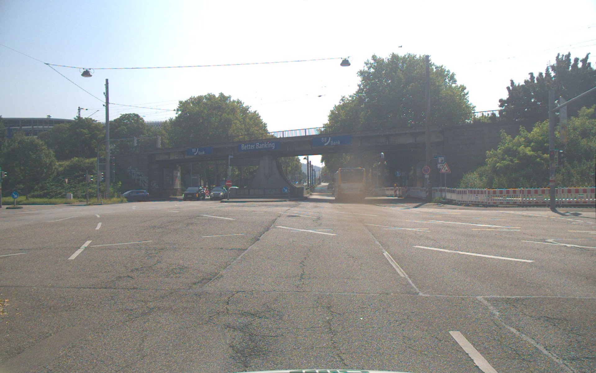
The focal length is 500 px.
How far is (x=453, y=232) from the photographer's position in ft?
49.2

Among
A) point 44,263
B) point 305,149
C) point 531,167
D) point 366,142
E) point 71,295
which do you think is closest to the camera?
point 71,295

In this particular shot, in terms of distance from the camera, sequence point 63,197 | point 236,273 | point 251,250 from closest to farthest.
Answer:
point 236,273 → point 251,250 → point 63,197

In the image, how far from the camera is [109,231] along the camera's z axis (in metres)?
15.5

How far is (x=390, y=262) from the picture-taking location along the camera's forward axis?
969cm

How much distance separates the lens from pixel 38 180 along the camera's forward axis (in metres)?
77.9

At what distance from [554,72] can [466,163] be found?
80.7ft

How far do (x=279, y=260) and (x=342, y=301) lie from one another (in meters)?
3.58

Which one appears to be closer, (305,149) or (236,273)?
(236,273)

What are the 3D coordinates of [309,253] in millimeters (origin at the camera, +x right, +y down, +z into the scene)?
(138, 1440, 10768)

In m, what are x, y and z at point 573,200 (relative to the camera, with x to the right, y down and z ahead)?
(15.80, 0.93, 29.29)

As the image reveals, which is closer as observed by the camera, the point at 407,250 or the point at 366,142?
the point at 407,250

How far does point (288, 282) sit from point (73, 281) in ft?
11.2

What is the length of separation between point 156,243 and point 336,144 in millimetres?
41161

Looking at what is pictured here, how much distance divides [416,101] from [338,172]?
1484 inches

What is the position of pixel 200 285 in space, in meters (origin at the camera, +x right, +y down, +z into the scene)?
(-1.56, 1.49, 7.67)

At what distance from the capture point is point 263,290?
726 centimetres

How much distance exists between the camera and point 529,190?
30793 mm

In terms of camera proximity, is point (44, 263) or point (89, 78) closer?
point (44, 263)

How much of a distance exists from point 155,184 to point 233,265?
6593 centimetres

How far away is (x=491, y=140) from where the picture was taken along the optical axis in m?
43.2

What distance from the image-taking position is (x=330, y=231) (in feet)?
50.2

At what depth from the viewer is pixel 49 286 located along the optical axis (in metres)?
7.47
